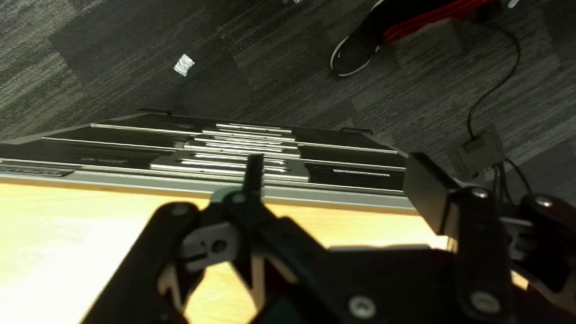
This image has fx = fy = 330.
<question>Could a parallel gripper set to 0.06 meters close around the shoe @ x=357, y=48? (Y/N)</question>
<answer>N</answer>
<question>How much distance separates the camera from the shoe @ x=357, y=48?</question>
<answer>The shoe @ x=357, y=48 is at a depth of 1.12 meters.</answer>
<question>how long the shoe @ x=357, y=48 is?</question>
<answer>The actual length of the shoe @ x=357, y=48 is close to 0.17 meters.</answer>
